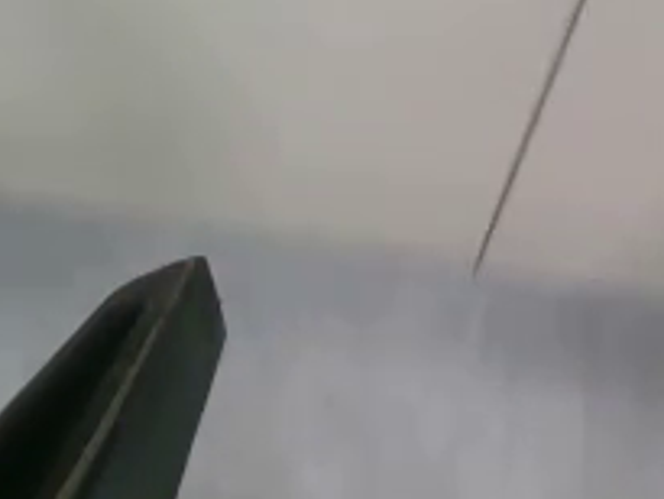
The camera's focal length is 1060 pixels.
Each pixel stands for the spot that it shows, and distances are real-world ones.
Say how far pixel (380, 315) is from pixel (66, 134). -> 12.0 in
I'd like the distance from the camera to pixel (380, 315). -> 34.8 in
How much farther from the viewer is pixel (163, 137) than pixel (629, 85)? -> 4.6 in
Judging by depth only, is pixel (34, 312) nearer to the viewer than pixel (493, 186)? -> No
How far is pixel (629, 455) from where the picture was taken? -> 33.0 in
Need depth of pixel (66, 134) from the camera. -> 27.1 in
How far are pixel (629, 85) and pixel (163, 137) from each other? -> 11.3 in
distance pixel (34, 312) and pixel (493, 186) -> 15.6 in
